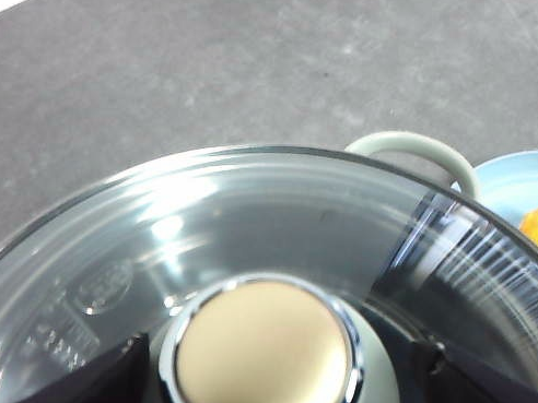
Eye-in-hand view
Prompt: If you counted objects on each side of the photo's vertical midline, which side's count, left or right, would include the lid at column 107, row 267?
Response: left

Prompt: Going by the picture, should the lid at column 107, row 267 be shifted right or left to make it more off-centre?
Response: left

